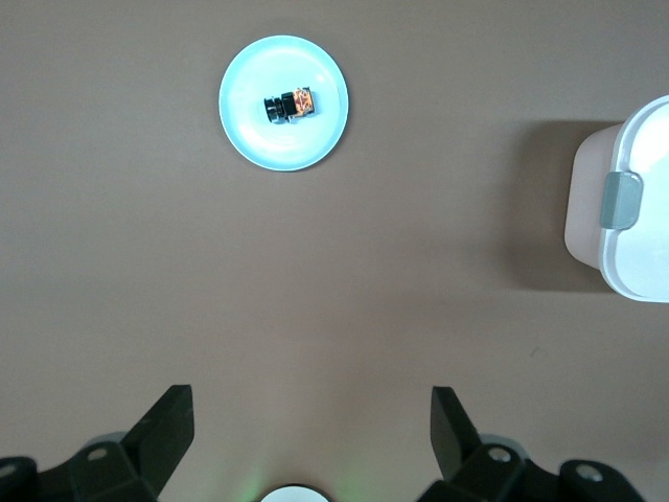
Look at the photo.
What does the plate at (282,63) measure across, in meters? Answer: 0.184 meters
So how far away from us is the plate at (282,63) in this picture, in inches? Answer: 22.7 inches
